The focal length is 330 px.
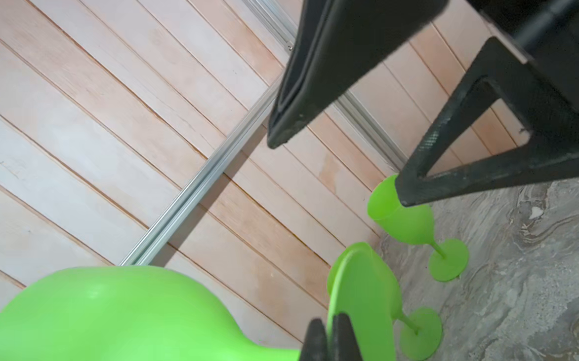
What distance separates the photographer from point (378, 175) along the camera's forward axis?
2.548ft

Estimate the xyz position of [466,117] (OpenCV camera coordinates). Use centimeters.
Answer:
(8.0, -2.6, 13.9)

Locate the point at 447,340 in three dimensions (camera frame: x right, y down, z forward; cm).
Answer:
(22.7, 21.1, 47.0)

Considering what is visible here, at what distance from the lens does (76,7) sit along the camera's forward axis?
1.810 ft

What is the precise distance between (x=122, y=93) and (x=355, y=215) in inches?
19.66

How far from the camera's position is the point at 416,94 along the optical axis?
0.621 meters

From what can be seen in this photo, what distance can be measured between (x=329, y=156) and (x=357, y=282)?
0.612m

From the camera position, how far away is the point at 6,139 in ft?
1.681

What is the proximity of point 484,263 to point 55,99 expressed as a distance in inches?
27.25

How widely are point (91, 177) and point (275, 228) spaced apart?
0.311 m

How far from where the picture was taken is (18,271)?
50.9cm

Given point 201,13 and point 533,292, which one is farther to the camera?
point 201,13

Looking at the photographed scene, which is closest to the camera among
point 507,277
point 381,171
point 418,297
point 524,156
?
point 524,156

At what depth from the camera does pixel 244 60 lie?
658mm

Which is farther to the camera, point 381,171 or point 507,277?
point 381,171

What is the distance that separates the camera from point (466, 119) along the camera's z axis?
13.9 cm

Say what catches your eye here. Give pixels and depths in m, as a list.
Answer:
- foot disc [364,317]: 0.125 m

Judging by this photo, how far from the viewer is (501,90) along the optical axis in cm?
12.2
